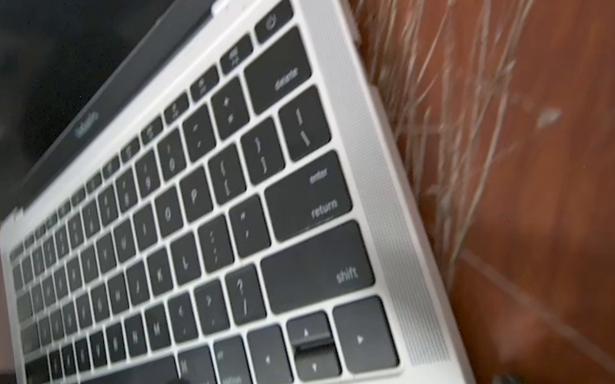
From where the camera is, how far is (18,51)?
0.17 m

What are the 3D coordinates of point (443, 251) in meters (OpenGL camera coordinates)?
(0.035, -0.014, -0.106)

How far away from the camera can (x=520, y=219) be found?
0.304 ft

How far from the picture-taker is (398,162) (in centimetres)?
11.0

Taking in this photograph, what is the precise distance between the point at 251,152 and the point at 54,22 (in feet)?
0.29

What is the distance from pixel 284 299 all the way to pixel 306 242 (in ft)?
0.07

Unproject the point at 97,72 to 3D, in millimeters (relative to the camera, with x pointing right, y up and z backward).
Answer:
(-84, 46, -182)

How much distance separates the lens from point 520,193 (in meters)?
0.09

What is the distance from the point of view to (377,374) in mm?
117

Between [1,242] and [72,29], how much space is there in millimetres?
221

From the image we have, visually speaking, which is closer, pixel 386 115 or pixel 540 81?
pixel 540 81

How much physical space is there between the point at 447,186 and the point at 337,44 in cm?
4.7

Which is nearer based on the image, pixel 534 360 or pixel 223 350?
pixel 534 360

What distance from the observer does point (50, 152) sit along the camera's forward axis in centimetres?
22.3

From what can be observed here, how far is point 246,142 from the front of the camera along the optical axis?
143mm

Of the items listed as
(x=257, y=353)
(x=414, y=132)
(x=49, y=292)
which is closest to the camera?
(x=414, y=132)

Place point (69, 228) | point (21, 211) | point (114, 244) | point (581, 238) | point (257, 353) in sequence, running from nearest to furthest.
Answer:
point (581, 238), point (257, 353), point (114, 244), point (69, 228), point (21, 211)

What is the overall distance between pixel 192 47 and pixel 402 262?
10.6 cm

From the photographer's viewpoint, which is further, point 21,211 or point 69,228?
point 21,211

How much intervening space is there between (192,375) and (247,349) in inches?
1.38

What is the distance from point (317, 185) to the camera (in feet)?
0.41

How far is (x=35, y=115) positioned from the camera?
20.2cm

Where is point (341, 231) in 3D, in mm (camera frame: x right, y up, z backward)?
(10, -10, -121)
